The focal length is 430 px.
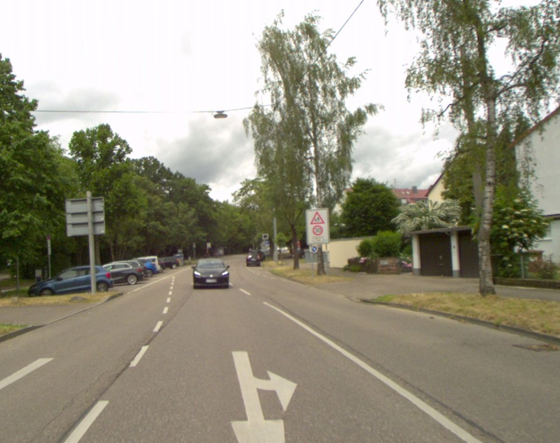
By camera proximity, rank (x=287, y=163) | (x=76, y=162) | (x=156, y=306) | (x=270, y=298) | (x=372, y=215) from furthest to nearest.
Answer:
(x=372, y=215), (x=76, y=162), (x=287, y=163), (x=270, y=298), (x=156, y=306)

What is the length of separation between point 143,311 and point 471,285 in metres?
12.7

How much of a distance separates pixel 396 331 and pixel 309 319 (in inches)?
95.1

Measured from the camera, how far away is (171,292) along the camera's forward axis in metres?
19.4

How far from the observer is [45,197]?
64.6 ft

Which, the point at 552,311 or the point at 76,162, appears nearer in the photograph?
the point at 552,311

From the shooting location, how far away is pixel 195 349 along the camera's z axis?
7.57 metres

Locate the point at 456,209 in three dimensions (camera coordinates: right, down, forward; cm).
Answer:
(1221, -73, 3298)

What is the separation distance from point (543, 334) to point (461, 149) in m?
5.75

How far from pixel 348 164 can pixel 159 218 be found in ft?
116

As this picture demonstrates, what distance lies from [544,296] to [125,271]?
19.9 meters

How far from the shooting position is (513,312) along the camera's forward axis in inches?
379

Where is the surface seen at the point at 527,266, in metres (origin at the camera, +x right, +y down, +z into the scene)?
(8.46, 1.65, 16.35)

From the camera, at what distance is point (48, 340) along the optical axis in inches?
333

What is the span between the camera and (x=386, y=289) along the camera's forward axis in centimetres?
1858

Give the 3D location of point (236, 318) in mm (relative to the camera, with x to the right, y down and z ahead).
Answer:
(-1219, 2561, 11010)

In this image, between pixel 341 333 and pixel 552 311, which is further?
pixel 552 311

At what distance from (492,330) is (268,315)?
5242mm

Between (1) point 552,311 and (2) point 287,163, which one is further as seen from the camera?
(2) point 287,163

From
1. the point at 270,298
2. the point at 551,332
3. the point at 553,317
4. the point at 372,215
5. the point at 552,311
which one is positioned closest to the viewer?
the point at 551,332

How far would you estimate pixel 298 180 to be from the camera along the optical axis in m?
25.9

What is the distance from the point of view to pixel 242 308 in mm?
13055

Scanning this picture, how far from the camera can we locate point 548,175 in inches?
951
